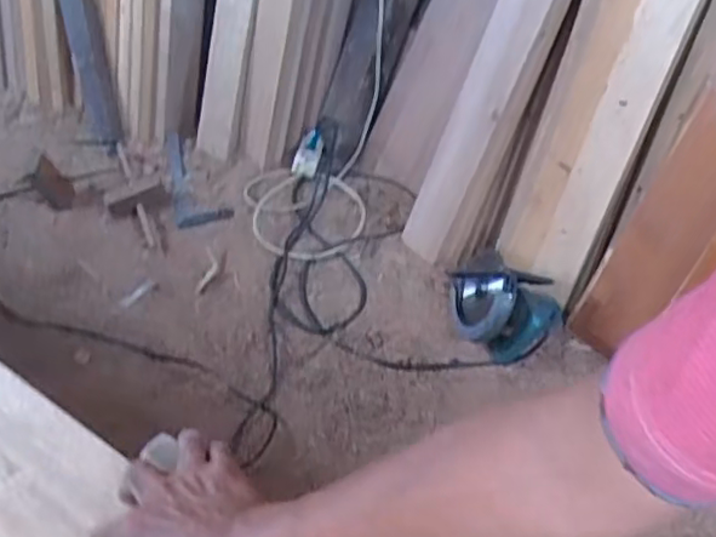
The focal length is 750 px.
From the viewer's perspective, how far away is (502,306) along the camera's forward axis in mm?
1445

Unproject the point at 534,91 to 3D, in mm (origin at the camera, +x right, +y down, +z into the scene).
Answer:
(362, -360, 1509)

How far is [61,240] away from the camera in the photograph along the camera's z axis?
1.67m

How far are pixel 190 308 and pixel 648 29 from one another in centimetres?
101.8

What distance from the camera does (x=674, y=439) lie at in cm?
29.6

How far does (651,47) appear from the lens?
128.0cm

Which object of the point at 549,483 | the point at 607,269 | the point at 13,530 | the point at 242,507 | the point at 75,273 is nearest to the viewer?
the point at 549,483

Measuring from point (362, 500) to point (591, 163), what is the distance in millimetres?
1179

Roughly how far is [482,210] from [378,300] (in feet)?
1.00

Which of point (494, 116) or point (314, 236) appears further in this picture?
point (314, 236)

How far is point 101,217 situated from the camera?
168.0cm

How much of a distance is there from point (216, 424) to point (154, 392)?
5.33 inches

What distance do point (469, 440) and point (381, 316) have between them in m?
1.15

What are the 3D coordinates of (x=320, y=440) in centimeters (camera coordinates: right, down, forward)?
(-6.7, 32.3, 142.0)

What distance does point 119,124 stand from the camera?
70.85 inches

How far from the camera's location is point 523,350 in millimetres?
1465

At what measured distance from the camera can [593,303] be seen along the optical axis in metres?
1.48

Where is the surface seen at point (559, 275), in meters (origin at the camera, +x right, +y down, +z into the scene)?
(0.419, 0.016, 1.527)

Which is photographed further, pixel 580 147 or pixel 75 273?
pixel 75 273

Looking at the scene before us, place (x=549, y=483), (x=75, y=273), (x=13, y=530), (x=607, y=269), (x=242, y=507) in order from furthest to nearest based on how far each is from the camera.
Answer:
(x=75, y=273) > (x=607, y=269) > (x=13, y=530) > (x=242, y=507) > (x=549, y=483)

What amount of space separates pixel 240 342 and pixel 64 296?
1.248 feet

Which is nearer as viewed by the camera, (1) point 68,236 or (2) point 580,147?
(2) point 580,147

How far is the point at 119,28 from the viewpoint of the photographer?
163.3cm
